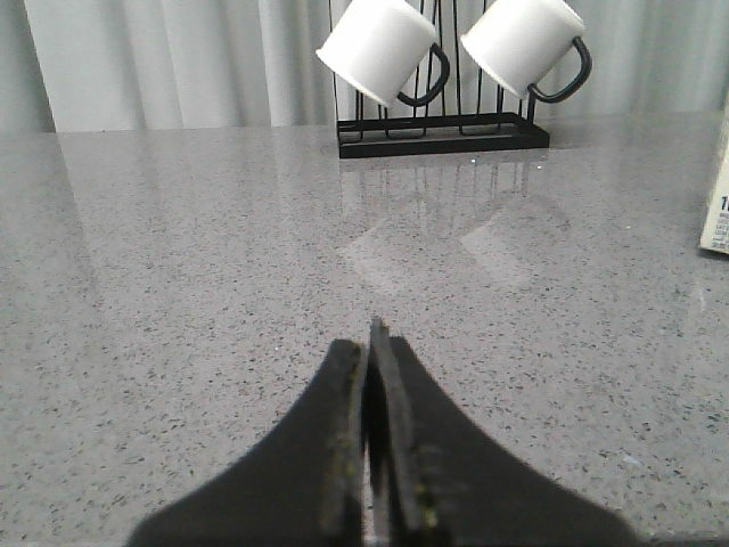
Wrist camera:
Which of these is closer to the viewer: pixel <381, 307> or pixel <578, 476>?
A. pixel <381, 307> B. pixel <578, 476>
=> B.
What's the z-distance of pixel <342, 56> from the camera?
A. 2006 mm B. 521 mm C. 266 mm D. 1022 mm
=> B.
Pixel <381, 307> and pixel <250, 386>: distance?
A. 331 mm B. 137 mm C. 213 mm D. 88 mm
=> D.
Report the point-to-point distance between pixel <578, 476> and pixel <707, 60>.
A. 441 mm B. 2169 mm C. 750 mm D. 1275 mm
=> C.
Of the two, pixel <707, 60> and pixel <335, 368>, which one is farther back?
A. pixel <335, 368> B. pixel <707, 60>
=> B.
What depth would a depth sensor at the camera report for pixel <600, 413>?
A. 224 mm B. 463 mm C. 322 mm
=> A.
